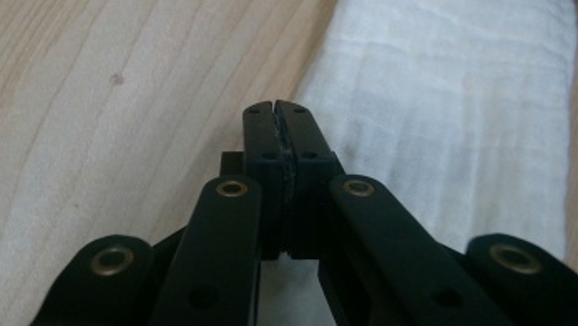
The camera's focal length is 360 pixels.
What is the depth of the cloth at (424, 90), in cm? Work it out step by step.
Actual size ≈ 9.2 cm
Edges: (303, 83), (569, 99)
Size in the image = √((569 - 303)² + (99 - 83)²) = 266 px
Distance = focal length × actual size / size in the image = 360 × 9.2 / 266 = 12.5 cm
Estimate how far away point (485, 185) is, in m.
0.113
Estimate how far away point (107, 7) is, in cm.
12.3
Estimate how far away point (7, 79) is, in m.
0.115
